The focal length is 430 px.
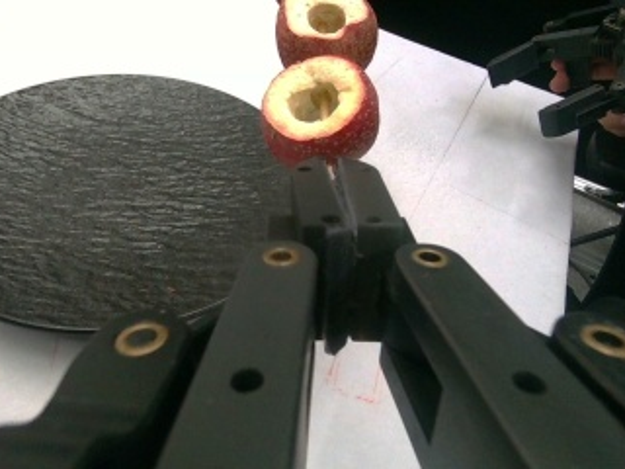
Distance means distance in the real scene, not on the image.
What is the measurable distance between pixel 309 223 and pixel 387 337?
0.029 m

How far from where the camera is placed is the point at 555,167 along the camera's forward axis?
1.232 feet

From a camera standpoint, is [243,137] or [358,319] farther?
[243,137]

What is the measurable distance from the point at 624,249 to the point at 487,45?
1.179ft

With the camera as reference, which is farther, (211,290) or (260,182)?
(260,182)

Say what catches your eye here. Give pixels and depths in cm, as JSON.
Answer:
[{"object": "plate", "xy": [73, 196], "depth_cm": 23.2}]

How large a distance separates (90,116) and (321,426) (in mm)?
239

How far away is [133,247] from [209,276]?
46mm

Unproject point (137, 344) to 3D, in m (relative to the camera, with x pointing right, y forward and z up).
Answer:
(-0.025, 0.060, -0.016)

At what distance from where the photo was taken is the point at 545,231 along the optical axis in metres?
0.313

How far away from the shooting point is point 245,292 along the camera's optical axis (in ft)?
0.233

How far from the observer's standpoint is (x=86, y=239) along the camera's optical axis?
214mm

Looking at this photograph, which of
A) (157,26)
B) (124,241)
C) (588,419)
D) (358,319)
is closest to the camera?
(588,419)

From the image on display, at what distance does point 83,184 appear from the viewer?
0.786 feet

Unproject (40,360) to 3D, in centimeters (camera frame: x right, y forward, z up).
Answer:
(-11.9, 18.1, -5.5)

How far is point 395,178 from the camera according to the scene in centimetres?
32.1

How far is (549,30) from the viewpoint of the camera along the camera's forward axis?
364mm

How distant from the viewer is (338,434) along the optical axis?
18.6 centimetres
